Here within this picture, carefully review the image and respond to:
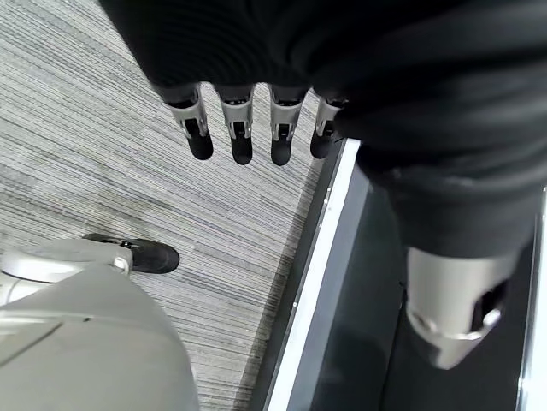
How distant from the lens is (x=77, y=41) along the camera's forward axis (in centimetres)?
53.9

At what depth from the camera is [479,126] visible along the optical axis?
0.041 metres

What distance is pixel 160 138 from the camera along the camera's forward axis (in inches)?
24.05

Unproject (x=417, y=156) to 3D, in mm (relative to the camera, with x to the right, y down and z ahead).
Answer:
(24, -12, 48)

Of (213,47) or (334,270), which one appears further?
(334,270)

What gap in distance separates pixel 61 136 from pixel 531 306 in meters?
0.807

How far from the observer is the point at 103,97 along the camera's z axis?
1.835ft

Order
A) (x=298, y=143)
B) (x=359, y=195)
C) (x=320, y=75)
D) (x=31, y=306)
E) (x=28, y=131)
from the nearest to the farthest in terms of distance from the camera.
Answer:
(x=320, y=75), (x=31, y=306), (x=28, y=131), (x=359, y=195), (x=298, y=143)

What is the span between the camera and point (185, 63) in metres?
0.071

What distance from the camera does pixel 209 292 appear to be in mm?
651

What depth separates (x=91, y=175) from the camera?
54.5 cm

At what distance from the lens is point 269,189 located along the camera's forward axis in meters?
0.743

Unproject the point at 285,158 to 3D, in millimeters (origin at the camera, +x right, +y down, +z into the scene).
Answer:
(3, -41, 178)

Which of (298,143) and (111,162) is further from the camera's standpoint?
(298,143)

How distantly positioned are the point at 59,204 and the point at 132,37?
23.61 inches

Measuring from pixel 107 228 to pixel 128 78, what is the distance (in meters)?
0.327

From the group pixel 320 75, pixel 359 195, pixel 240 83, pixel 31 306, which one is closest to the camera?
pixel 320 75

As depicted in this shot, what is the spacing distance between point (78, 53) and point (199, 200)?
376mm

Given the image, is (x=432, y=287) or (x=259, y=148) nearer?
(x=432, y=287)

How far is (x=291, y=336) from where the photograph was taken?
581 mm

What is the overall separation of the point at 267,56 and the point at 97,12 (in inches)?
29.22

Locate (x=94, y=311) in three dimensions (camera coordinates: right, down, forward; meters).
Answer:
(-0.094, 0.045, 0.135)

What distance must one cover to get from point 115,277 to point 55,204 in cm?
43.4
